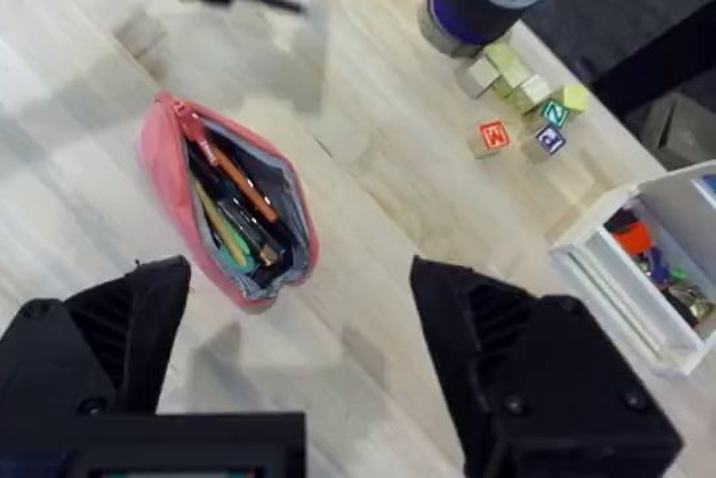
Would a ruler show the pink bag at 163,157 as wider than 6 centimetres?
Yes.
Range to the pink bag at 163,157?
Around 43.4 centimetres.
